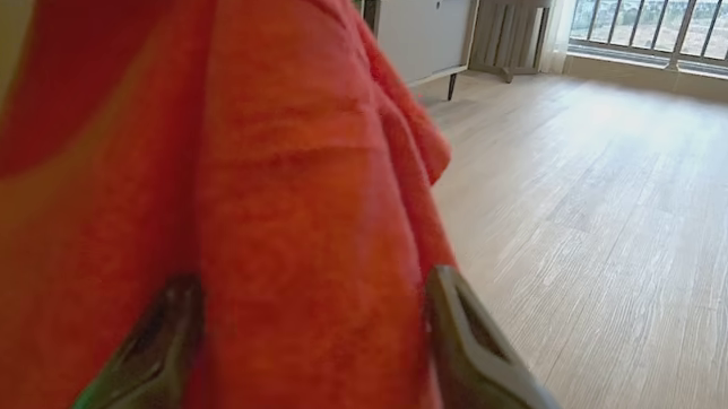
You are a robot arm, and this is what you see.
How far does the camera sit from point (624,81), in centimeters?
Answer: 343.1 centimeters
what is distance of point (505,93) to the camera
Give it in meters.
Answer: 2.934 meters
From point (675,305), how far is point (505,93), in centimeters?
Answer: 188.5 centimeters
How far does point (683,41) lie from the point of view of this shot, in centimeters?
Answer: 340.8 centimeters
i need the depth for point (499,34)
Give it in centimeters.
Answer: 327.0 centimeters
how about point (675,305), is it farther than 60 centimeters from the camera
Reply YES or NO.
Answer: YES
